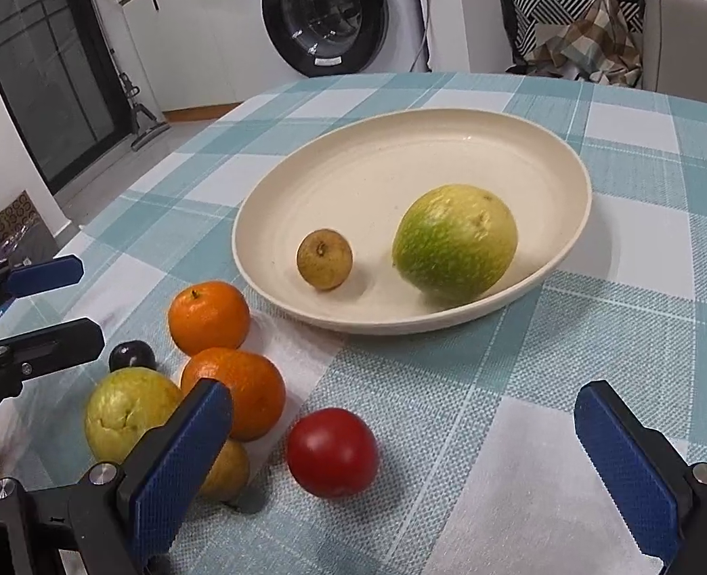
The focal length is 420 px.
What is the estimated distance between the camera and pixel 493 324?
16.1cm

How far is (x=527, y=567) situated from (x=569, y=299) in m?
0.11

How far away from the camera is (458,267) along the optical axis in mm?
147

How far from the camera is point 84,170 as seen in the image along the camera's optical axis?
1.81 metres

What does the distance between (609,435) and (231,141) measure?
39.2cm

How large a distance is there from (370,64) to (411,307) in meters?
1.16

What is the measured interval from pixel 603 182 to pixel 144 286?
0.945ft

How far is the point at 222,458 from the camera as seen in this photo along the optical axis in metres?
0.13

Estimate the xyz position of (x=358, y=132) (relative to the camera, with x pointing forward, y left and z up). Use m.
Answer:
(0.280, -0.002, 0.110)

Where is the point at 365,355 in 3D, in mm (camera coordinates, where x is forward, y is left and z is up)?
(168, -5, -28)

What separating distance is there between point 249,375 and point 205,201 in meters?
0.20

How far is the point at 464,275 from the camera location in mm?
148

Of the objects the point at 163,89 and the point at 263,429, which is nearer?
the point at 263,429

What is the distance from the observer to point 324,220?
23.5 centimetres

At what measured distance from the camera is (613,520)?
0.311 feet

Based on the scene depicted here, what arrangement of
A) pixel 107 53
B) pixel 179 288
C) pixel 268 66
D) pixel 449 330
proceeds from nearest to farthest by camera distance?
1. pixel 449 330
2. pixel 179 288
3. pixel 268 66
4. pixel 107 53

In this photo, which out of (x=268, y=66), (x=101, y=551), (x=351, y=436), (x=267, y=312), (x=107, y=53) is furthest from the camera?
(x=107, y=53)

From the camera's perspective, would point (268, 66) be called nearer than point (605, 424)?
No

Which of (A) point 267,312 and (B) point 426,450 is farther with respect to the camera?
(A) point 267,312

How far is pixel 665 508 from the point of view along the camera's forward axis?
0.169 feet

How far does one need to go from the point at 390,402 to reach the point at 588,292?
0.10 meters

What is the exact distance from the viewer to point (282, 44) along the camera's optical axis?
115.1 centimetres

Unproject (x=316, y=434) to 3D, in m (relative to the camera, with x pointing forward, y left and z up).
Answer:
(0.119, 0.012, -0.044)
